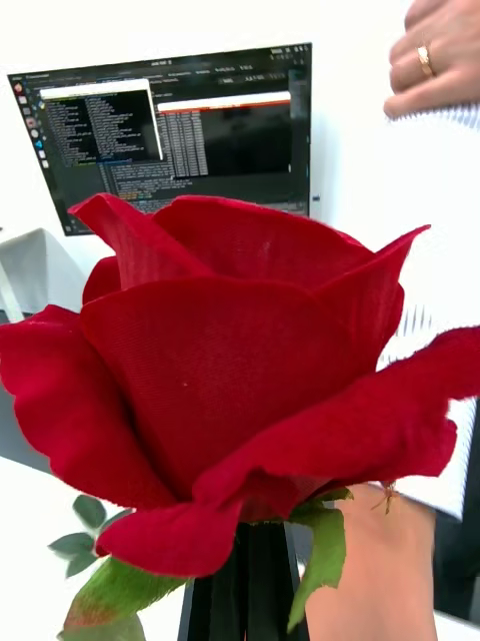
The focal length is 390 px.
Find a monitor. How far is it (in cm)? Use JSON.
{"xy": [252, 125], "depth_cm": 145.9}
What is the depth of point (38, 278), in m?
2.67
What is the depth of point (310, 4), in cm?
135.9
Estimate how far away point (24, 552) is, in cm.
50.9
